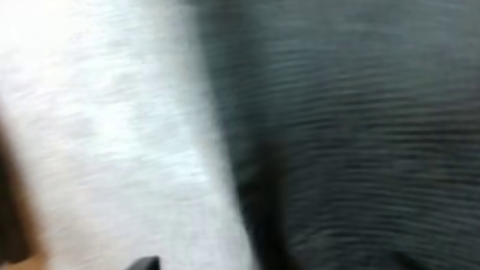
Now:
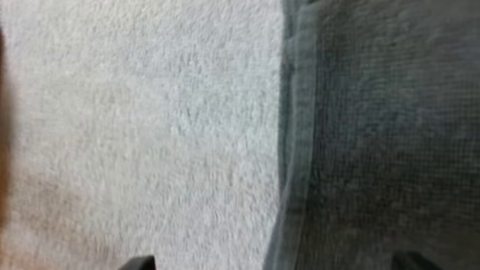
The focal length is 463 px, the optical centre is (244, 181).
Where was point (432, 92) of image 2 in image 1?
[411, 101]
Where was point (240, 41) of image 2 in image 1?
[184, 56]
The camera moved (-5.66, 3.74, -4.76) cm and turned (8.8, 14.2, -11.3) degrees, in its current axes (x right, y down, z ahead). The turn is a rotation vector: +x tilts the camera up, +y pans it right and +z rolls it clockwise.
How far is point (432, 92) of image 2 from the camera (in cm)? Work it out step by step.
Match in image 1: (411, 101)
Lens distortion: small
Corrected for the turn = (411, 101) rotated by (-8.8, -14.2, 11.3) degrees = (294, 196)
Shift in x = 294 - 432 = -138 px
Pixels from centre = 294 - 244 = 50 px
Depth = (focal length * move right - pixels from centre * move ahead) / shift = (463 * (-5.66) - 50 * (-4.76)) / (-138) = (-2620.58 - (-238)) / (-138) = -2382.58 / (-138) = 17.3 cm
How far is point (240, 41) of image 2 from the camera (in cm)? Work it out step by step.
Match in image 1: (184, 56)
Lens distortion: small
Corrected for the turn = (184, 56) rotated by (-8.8, -14.2, 11.3) degrees = (86, 104)
Shift in x = 86 - 240 = -154 px
Pixels from centre = 86 - 244 = -158 px
Depth = (focal length * move right - pixels from centre * move ahead) / shift = (463 * (-5.66) - (-158) * (-4.76)) / (-154) = (-2620.58 - 752.08) / (-154) = -3372.66 / (-154) = 21.9 cm
